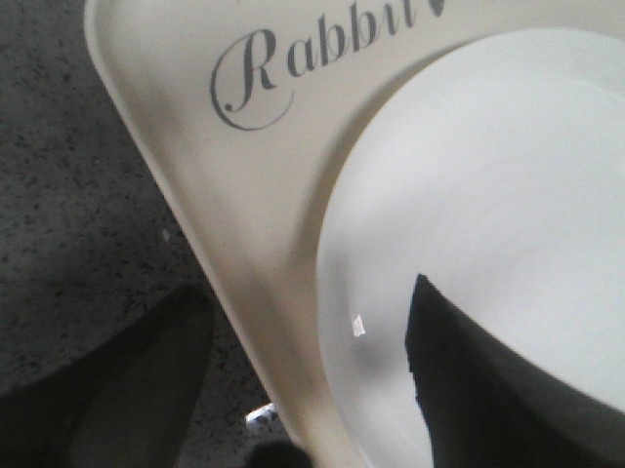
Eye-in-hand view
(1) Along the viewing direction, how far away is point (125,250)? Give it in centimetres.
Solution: 15.8 cm, roughly.
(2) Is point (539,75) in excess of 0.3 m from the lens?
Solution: No.
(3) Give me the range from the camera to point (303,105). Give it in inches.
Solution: Approximately 6.7 in.
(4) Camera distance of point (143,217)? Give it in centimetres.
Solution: Roughly 16.0 cm from the viewpoint.
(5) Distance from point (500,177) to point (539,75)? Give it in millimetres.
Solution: roughly 40 mm
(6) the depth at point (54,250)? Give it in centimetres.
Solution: The depth is 15.4 cm.
